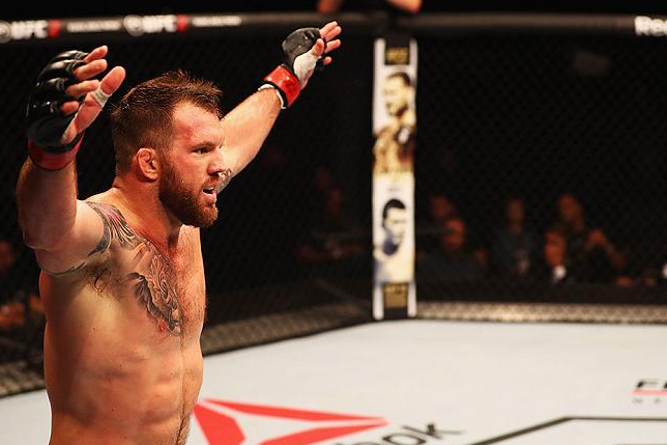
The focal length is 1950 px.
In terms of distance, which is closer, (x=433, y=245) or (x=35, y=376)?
(x=35, y=376)

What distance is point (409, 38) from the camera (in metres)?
8.55

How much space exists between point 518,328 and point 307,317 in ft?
3.14

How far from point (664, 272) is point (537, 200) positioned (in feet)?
6.20

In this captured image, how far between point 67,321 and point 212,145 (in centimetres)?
48

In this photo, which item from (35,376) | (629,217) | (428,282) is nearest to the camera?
(35,376)

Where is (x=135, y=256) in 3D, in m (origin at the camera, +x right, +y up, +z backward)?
(-0.34, -0.06, -3.34)

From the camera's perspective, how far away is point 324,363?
754 cm

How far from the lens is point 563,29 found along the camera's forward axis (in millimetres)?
8357

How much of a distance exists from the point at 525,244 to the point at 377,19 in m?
2.43

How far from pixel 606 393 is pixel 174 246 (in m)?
3.37

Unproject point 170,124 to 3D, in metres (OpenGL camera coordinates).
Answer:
(-0.29, 0.17, -3.43)

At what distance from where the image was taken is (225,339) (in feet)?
26.7

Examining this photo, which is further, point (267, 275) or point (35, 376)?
point (267, 275)

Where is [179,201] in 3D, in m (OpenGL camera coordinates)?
(-0.27, 0.04, -3.44)

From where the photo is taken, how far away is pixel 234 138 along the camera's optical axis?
179 inches

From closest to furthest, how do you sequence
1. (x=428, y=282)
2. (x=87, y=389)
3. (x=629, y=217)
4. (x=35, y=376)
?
(x=87, y=389) → (x=35, y=376) → (x=428, y=282) → (x=629, y=217)

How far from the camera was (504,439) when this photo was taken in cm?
588

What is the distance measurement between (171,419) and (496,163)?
837cm

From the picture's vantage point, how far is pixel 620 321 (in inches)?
343

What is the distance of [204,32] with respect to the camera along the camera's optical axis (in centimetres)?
752

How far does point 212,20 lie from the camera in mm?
7553
